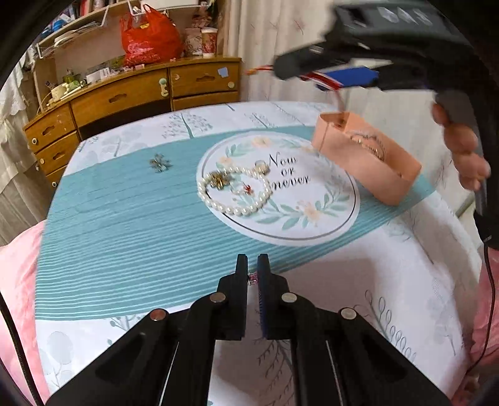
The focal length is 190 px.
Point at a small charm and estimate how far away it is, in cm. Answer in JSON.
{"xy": [220, 179], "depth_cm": 20.8}
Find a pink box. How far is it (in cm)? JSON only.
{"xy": [389, 178], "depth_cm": 18.8}
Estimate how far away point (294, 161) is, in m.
0.245
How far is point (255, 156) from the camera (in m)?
0.245
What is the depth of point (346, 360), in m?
0.044
